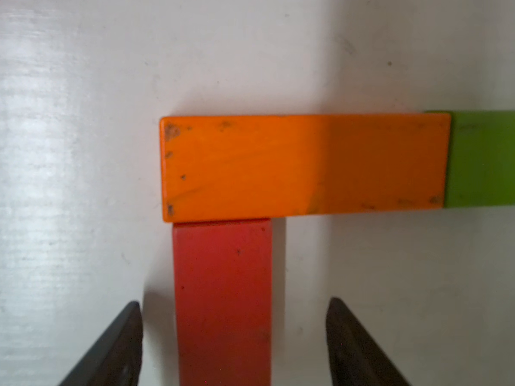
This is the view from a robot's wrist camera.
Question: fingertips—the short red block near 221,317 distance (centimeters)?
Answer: 0.8

